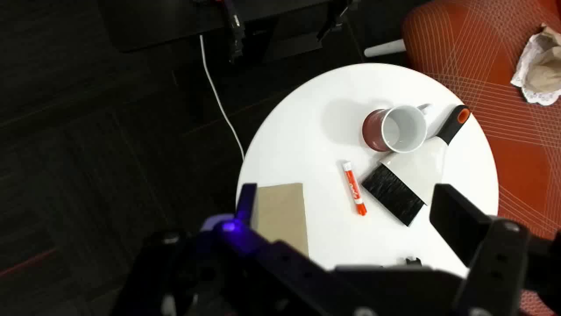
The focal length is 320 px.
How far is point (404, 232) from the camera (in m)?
0.716
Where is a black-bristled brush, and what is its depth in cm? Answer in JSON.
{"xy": [400, 182], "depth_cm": 67.9}
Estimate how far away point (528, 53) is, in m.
1.067
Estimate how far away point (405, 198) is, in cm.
68.5
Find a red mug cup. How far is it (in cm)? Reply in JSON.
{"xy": [394, 126], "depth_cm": 69.0}
